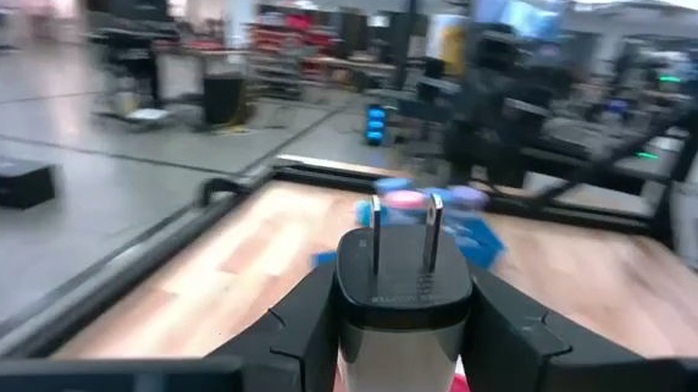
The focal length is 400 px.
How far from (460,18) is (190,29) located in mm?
4812

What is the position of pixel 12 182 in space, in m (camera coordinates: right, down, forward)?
(-1.937, -0.076, 2.315)

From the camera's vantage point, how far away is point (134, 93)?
4303 mm

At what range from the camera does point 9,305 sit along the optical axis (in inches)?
62.30

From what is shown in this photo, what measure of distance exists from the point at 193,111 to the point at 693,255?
4781 millimetres

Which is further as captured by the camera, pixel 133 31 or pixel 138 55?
pixel 138 55

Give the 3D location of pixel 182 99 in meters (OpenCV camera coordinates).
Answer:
(-1.998, -1.154, 4.815)

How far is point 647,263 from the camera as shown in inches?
23.39

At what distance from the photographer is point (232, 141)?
162.40 inches

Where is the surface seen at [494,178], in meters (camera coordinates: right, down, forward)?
(0.394, -0.046, 1.056)

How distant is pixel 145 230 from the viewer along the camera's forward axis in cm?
226.1

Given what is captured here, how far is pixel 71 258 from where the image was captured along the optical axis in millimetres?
1925

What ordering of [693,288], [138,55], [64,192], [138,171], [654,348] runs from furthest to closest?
[138,55]
[138,171]
[64,192]
[693,288]
[654,348]

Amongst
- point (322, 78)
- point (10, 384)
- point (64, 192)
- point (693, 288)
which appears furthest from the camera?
point (322, 78)

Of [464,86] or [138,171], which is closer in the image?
[464,86]

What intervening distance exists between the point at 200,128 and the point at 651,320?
14.780 feet

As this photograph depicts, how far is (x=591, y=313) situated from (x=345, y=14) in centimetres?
539.6

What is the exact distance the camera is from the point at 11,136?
3.54 m

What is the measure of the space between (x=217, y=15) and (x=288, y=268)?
17.390 ft

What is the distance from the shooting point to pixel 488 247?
1.606ft

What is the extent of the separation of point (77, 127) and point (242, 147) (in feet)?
5.47

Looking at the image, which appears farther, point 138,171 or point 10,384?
point 138,171

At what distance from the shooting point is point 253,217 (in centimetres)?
62.2
